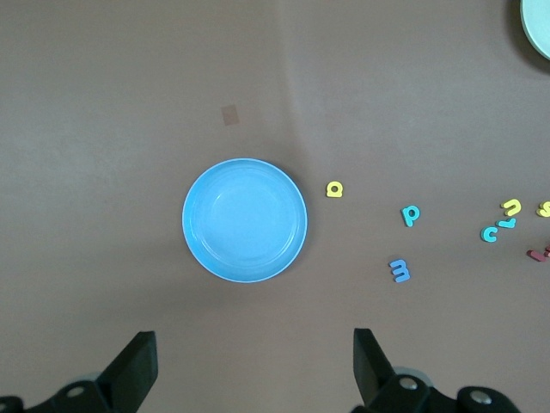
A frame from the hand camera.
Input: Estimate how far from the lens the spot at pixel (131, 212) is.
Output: ~21.8 in
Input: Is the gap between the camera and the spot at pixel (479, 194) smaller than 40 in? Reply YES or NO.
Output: YES
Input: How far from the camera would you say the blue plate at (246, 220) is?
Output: ~21.4 in
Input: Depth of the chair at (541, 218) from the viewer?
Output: no chair in this image
